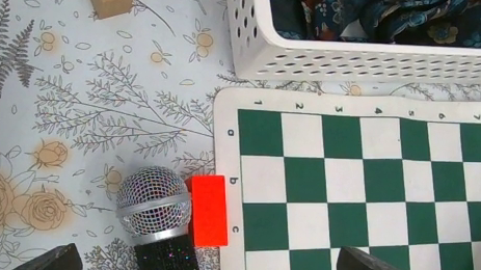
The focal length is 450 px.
If I wanted my jaws lined up with the chessboard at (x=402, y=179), how far would I slide sideways? Round it.
Answer:
right 7 inches
What forward distance along the gripper's axis separates the fingertips from the chessboard? Round it.
Answer:
approx. 7 inches
